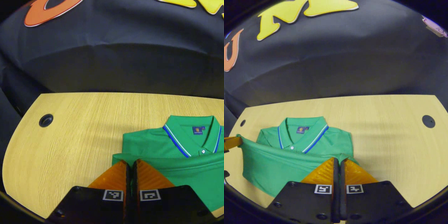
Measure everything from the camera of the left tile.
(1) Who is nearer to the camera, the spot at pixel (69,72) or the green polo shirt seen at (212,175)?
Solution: the green polo shirt seen at (212,175)
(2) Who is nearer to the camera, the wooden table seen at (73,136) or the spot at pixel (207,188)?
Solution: the spot at pixel (207,188)
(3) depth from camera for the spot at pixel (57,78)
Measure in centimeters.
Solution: 35.9 cm
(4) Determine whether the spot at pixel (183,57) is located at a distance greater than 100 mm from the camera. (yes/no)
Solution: yes
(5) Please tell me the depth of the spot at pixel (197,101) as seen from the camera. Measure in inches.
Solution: 11.5 in
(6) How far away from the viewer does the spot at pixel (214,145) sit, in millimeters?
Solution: 174 mm
